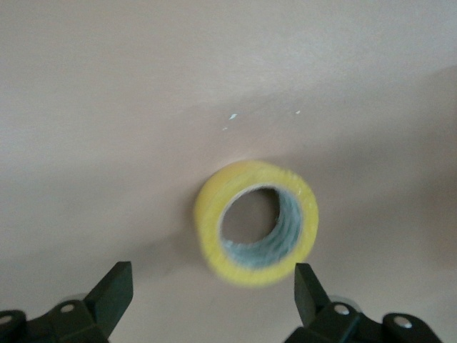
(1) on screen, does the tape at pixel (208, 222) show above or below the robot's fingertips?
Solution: Above.
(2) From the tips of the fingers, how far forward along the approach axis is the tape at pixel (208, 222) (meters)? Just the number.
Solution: 0.061
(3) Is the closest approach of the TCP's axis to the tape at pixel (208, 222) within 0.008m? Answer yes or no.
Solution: No.
